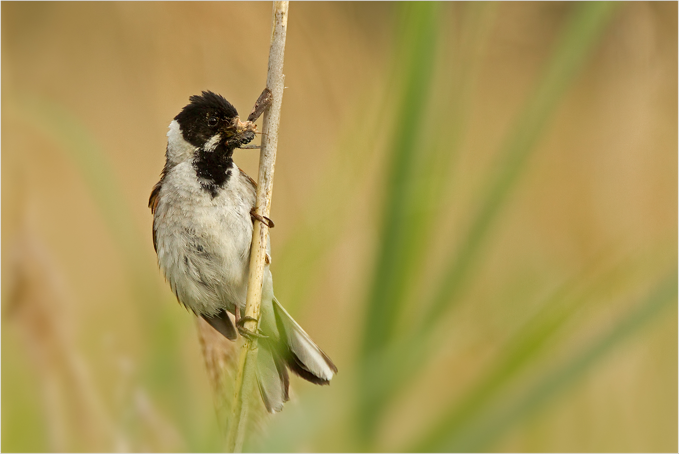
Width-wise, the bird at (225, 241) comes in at 4.7 centimetres.
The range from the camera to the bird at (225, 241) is 36.5 centimetres.
